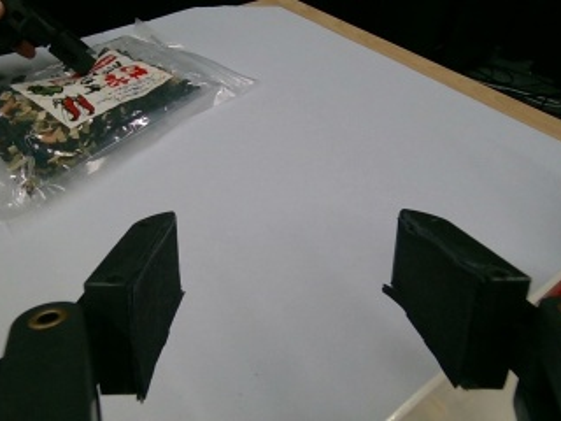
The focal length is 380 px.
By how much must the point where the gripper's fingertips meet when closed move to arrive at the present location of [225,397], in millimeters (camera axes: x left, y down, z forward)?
(31, 92, 87)

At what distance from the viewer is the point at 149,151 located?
0.329 meters

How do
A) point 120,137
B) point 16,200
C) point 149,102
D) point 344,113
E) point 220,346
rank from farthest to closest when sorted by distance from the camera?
point 344,113, point 149,102, point 120,137, point 16,200, point 220,346

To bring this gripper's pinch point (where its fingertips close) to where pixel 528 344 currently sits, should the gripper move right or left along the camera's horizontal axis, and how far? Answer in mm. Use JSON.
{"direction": "right", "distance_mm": 42}

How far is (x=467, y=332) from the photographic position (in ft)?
0.241

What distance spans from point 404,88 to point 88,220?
0.343 meters

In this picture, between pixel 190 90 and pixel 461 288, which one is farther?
pixel 190 90

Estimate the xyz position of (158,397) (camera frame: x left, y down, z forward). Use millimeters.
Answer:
(65, 99, 197)

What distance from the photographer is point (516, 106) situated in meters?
0.443

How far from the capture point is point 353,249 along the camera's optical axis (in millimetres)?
271

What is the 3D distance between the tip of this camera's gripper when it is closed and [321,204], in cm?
18.8

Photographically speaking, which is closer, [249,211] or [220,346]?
[220,346]

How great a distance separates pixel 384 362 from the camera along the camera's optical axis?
21.9cm

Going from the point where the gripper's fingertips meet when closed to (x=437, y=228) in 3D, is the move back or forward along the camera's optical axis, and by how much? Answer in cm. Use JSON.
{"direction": "back", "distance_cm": 2.3}

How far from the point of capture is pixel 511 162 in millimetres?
347

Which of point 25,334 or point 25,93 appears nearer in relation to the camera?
point 25,334

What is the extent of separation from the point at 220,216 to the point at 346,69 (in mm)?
265

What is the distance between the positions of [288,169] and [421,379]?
0.182 meters

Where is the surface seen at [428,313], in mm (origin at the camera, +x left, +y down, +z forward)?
(-32, 22, 86)

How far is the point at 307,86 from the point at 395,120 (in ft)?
0.330

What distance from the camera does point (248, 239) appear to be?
0.271 m

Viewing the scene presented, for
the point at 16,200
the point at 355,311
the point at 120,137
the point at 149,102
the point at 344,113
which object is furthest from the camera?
the point at 344,113

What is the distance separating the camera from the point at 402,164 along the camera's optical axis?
0.337 metres

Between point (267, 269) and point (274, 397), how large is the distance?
3.17 inches

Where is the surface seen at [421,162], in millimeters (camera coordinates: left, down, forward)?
(-122, -42, 341)

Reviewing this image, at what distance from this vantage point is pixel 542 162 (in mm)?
350

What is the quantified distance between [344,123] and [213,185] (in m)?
0.149
